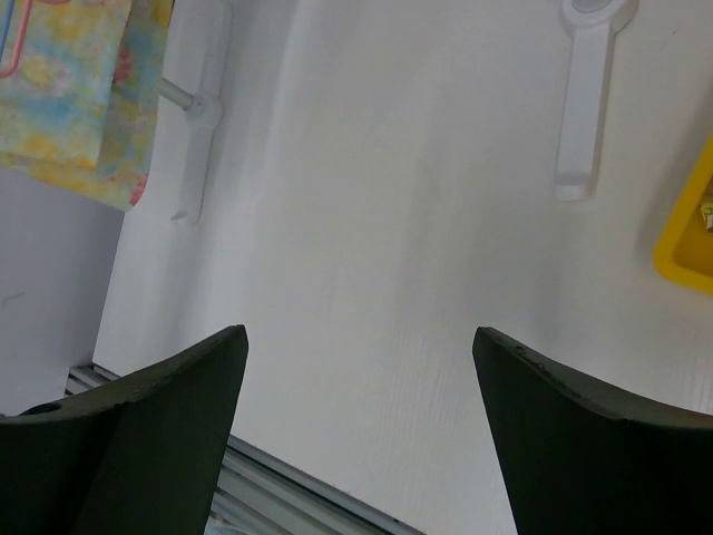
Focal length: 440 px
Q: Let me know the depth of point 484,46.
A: ~47 centimeters
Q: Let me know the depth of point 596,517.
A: ~8 centimeters
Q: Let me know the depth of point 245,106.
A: ~65 centimeters
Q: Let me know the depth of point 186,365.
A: ~10 centimeters
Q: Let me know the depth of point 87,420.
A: ~6 centimeters
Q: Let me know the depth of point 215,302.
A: ~63 centimeters
